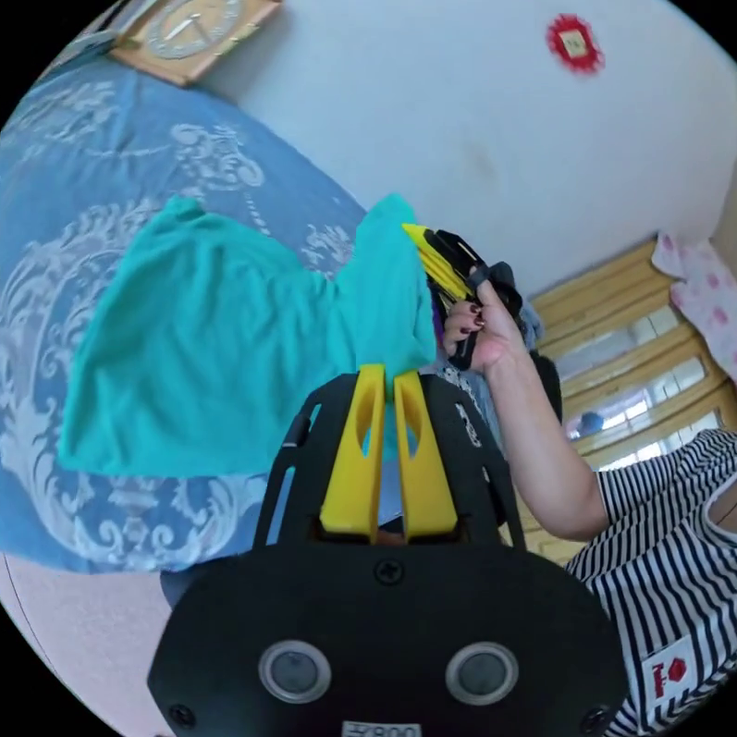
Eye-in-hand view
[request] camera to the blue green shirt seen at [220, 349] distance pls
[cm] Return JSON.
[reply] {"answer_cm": 38.8}
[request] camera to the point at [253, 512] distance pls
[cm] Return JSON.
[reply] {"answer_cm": 34.2}
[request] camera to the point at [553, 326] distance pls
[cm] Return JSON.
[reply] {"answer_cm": 215.0}
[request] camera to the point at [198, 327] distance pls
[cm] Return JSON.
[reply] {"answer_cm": 36.1}
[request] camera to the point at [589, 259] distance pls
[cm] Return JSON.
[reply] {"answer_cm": 185.5}
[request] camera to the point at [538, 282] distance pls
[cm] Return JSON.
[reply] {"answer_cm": 218.2}
